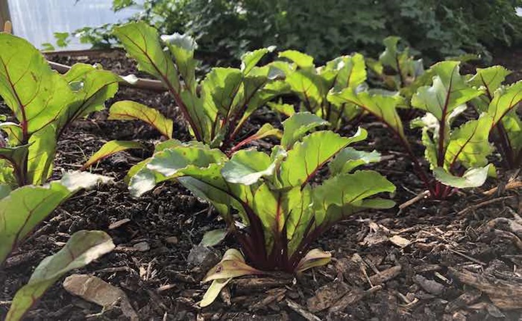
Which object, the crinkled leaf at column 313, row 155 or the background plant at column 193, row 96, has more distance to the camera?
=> the background plant
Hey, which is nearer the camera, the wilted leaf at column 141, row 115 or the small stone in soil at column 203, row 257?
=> the small stone in soil
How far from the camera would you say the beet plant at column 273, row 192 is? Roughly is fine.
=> about 685 mm
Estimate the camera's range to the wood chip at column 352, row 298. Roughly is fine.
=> about 704 mm
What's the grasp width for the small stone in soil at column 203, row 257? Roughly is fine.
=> about 29 mm
